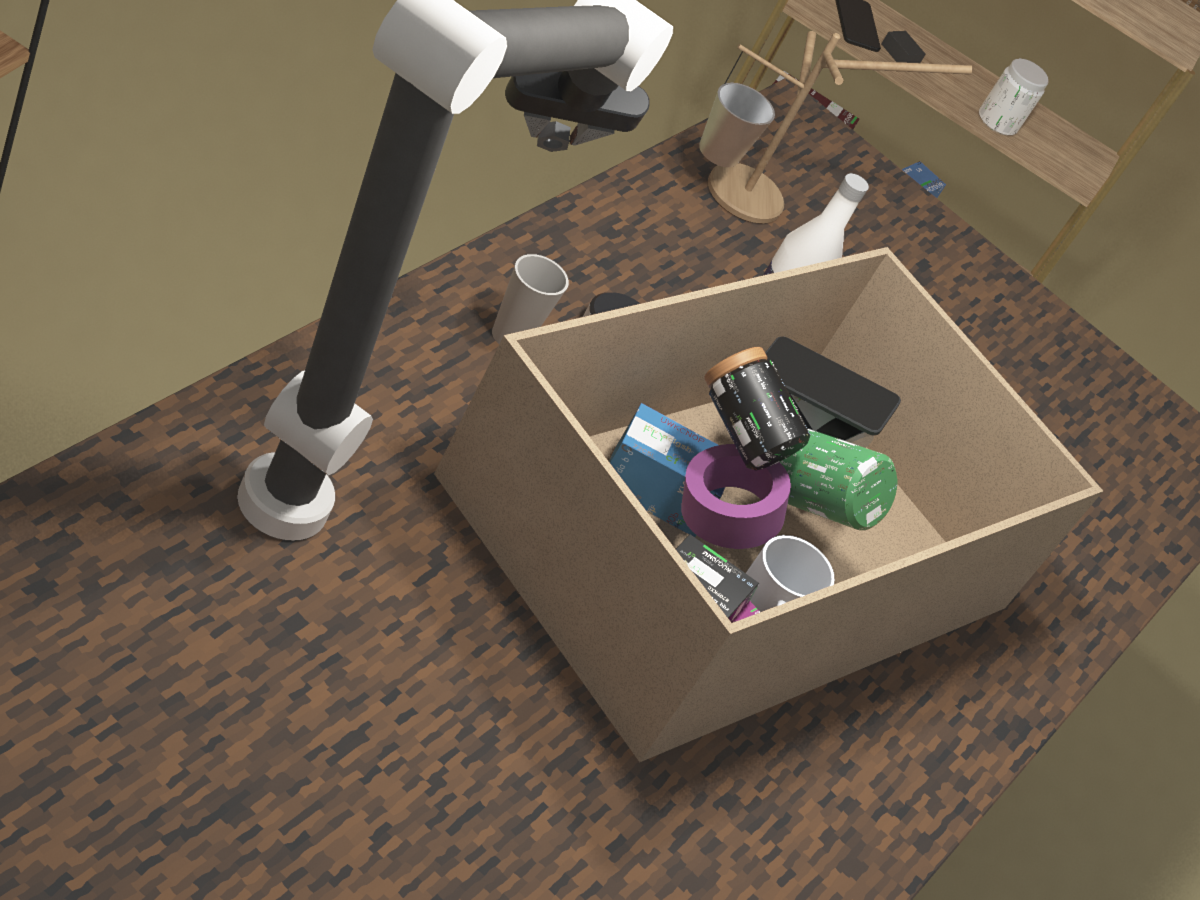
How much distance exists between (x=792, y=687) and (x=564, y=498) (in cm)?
33.7

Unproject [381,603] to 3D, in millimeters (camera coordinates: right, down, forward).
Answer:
(-223, 157, 2122)

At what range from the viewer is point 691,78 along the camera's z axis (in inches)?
171.49

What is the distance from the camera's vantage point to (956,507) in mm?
2505

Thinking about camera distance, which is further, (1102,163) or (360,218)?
(1102,163)

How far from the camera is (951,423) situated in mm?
2483

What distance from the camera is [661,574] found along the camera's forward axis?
202.5 cm

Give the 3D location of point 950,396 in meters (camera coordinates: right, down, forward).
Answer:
(0.417, -0.064, 2.475)

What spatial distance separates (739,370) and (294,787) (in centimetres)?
65.5

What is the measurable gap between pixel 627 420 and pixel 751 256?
1.450 ft

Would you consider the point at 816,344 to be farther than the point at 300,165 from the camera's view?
No

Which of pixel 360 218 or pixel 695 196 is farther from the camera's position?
pixel 695 196

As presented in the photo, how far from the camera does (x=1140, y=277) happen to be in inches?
177.95

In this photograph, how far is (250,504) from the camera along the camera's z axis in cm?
211.0

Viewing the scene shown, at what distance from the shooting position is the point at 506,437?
2.16m

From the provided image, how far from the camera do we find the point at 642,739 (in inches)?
82.76

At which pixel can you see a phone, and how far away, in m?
(832, 386), 2.357 m

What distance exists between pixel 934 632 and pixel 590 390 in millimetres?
488
